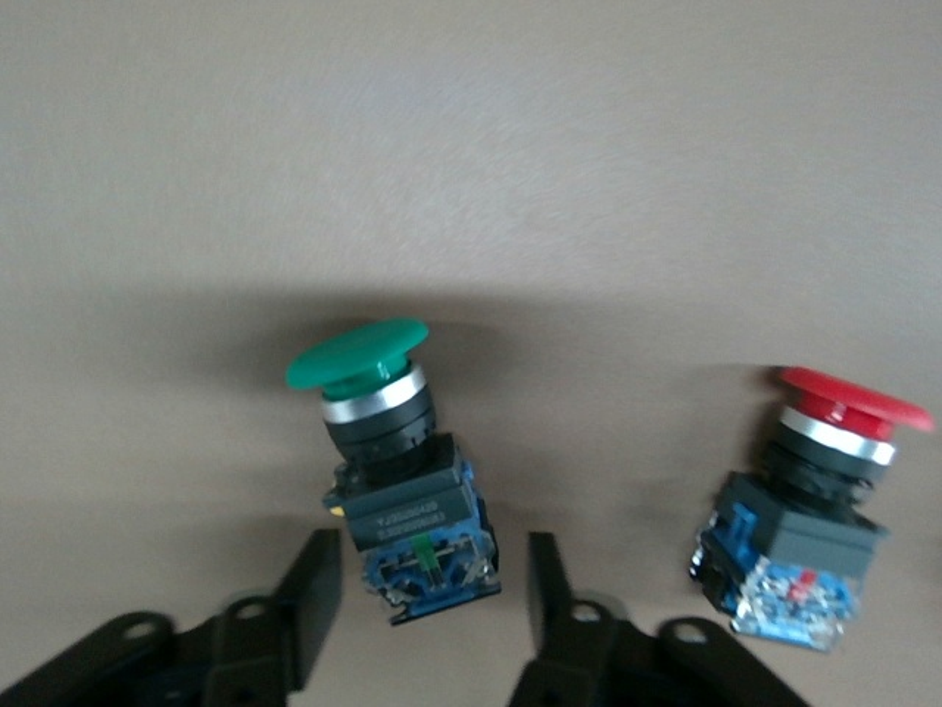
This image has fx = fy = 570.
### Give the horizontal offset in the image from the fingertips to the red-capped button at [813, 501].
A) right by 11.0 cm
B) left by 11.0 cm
A)

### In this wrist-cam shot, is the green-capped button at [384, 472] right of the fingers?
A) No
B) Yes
A)

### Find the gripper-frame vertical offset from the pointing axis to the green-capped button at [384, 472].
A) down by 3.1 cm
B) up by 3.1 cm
B)

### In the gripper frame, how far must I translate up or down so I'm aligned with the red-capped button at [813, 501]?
up by 1.7 cm

